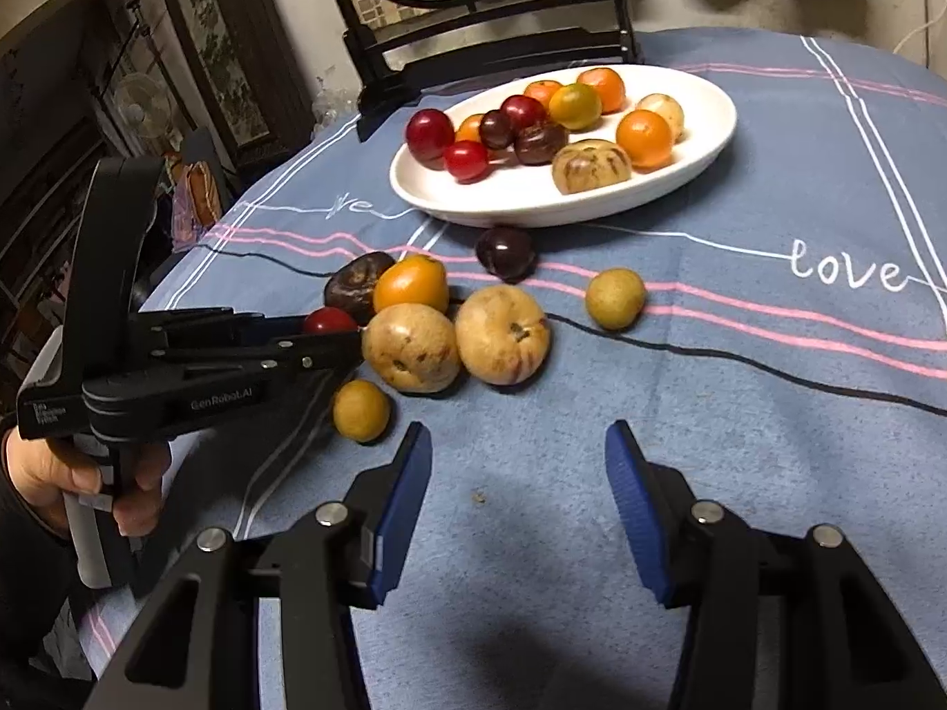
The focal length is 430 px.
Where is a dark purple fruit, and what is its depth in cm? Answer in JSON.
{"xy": [504, 252], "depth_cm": 21.5}
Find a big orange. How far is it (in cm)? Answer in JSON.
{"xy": [416, 280], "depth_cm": 19.8}
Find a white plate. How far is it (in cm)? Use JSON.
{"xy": [508, 205], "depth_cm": 20.8}
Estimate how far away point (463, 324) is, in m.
0.172
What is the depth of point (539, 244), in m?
0.239
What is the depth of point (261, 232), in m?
0.374
